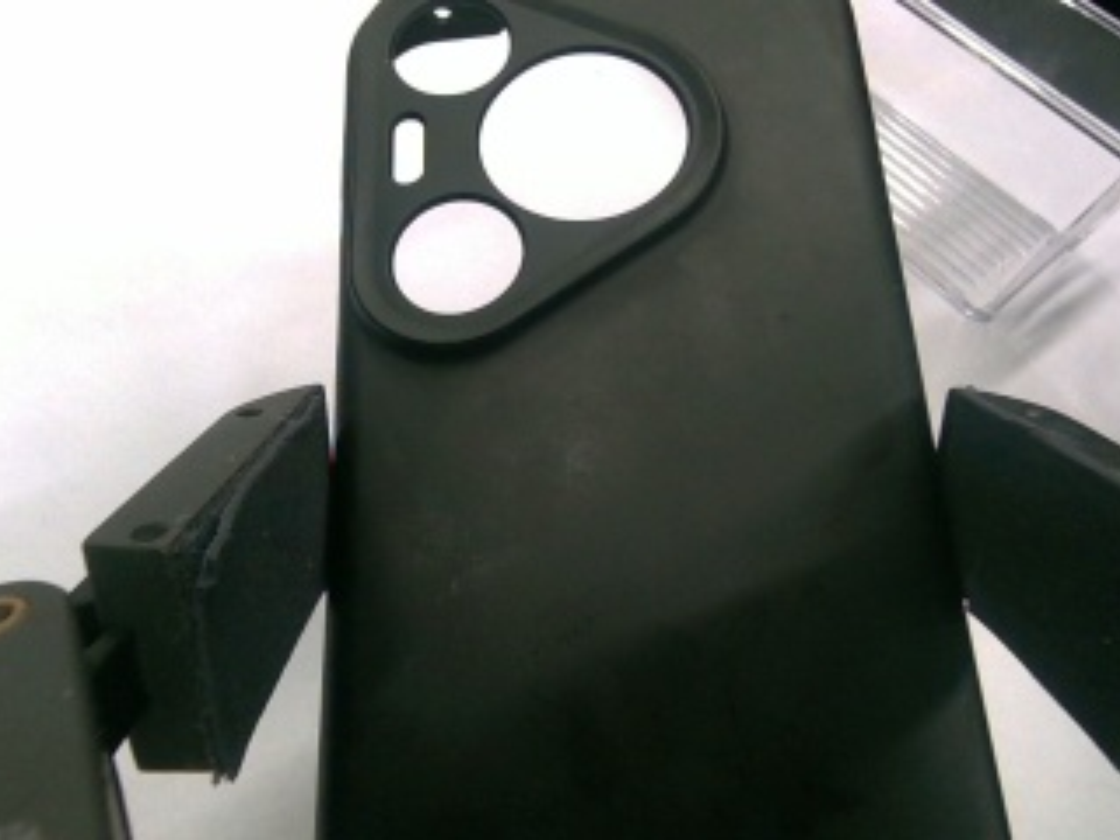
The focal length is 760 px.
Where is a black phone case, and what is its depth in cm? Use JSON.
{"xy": [649, 642], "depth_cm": 8.8}
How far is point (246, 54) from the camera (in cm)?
26.4
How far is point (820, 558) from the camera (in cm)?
8.9
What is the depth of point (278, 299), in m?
0.208
